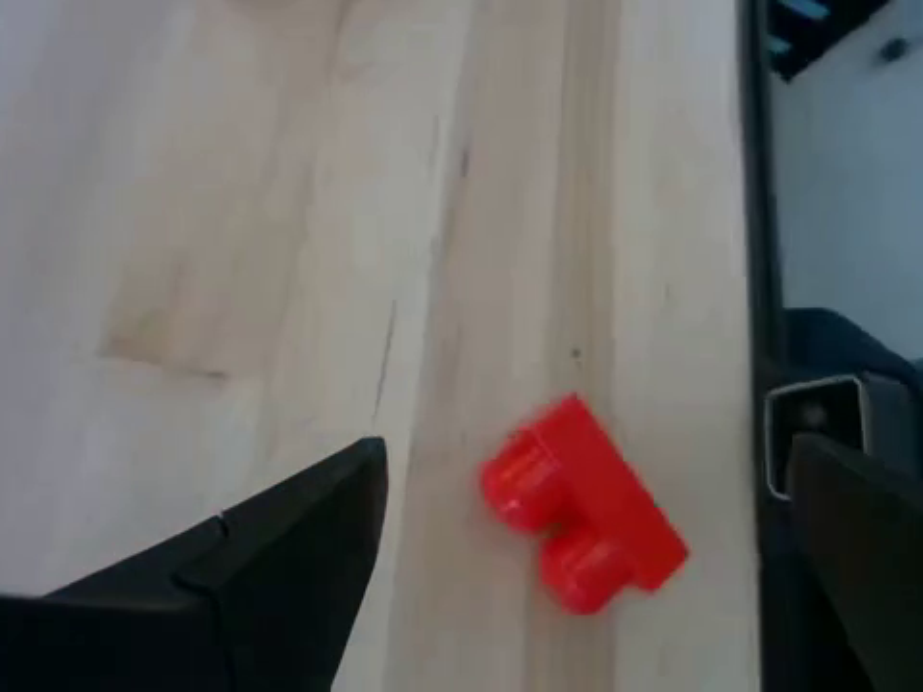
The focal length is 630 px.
Physically, the red brick is about 0.06m in length.
The camera sees the red brick at a depth of 0.19m.
